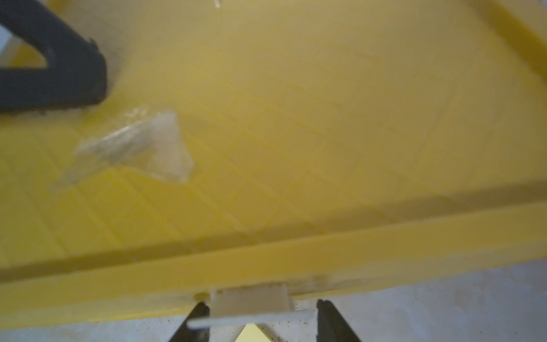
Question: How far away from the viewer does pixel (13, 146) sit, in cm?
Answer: 6.1 centimeters

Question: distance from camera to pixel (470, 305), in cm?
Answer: 21.6 centimeters

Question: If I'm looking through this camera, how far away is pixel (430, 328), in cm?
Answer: 21.1 centimeters

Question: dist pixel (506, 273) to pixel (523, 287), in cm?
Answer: 1.5 centimeters

